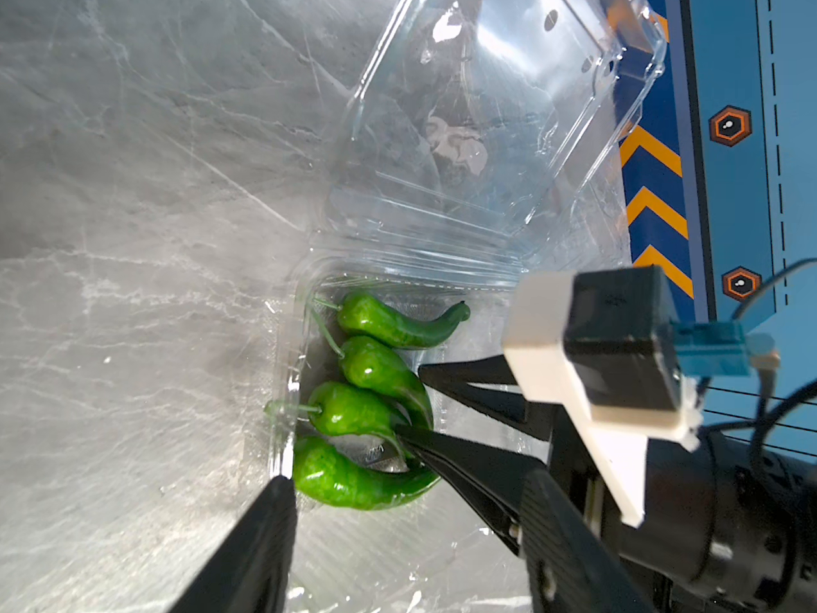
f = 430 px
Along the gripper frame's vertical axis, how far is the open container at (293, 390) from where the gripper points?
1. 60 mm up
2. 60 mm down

2

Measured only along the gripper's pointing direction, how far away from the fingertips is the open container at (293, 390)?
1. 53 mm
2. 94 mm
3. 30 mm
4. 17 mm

2

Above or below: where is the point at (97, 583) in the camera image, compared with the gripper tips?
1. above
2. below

2

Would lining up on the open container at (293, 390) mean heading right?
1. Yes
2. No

2

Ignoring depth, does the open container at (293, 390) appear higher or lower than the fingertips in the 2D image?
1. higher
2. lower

1

